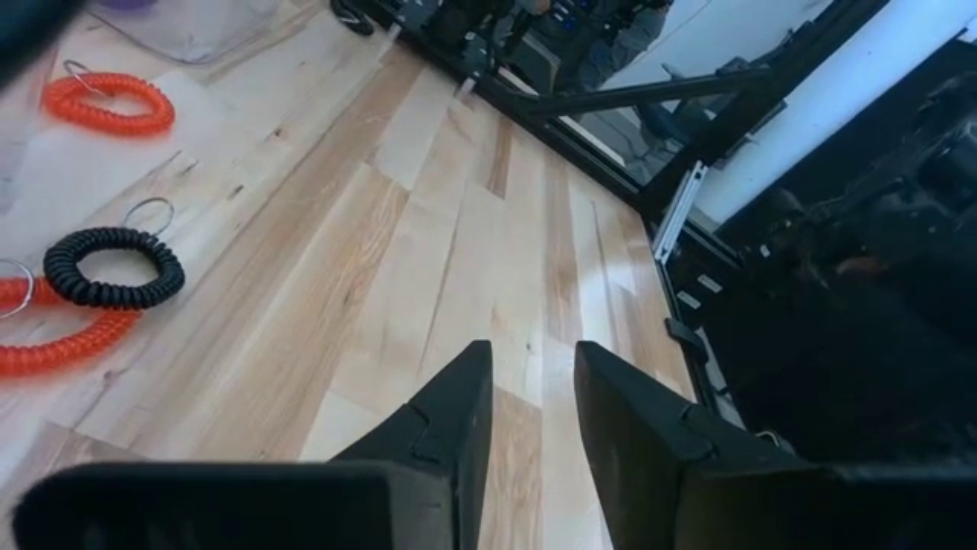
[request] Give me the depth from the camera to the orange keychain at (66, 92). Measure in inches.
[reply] roughly 10.0 inches
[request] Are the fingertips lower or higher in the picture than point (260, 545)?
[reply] higher
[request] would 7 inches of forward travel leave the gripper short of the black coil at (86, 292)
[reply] no
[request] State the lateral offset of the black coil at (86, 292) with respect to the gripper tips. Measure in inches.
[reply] 6.5 inches to the left
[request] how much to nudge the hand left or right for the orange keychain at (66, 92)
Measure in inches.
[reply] 9.1 inches to the left
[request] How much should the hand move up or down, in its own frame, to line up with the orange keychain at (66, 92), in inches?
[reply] 2.4 inches up
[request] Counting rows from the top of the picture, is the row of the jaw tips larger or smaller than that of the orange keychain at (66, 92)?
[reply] larger
